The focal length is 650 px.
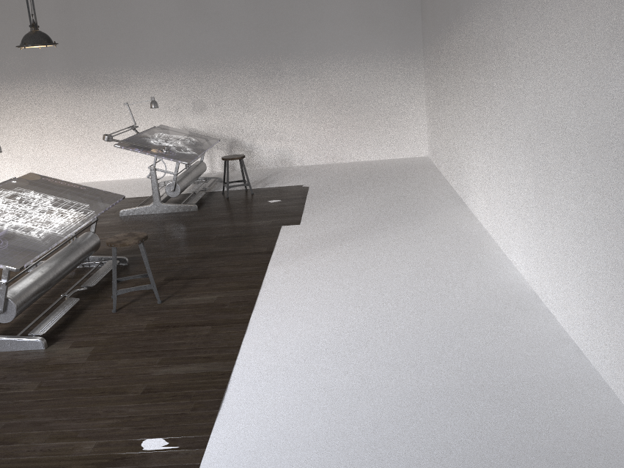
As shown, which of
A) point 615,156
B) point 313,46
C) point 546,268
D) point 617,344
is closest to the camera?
point 615,156

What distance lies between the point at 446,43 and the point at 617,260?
5028mm

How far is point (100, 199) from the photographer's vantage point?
19.0ft

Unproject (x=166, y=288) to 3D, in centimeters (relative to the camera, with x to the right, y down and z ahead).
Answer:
(-119, 45, 537)

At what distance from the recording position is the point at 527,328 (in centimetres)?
410

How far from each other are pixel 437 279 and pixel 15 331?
124 inches

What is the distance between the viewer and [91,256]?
239 inches

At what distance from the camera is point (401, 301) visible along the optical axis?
470 centimetres

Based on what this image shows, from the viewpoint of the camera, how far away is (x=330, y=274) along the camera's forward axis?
5375 millimetres

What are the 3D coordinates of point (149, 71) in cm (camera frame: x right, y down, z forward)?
(-257, -257, 1013)

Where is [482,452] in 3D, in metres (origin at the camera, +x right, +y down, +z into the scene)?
(0.76, 0.97, 2.97)

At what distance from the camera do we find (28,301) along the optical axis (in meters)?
4.63

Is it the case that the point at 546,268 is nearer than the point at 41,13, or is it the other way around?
the point at 546,268

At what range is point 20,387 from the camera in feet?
13.0

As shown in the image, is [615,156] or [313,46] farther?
[313,46]

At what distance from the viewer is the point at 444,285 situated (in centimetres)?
492

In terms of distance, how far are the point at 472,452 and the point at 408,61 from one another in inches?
310

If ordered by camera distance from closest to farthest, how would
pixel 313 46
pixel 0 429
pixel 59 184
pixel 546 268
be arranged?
1. pixel 0 429
2. pixel 546 268
3. pixel 59 184
4. pixel 313 46

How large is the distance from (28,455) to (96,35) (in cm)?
820

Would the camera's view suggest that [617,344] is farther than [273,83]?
No

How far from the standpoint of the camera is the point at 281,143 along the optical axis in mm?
10355

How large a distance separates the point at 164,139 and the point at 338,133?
115 inches

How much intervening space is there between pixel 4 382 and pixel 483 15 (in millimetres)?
4592
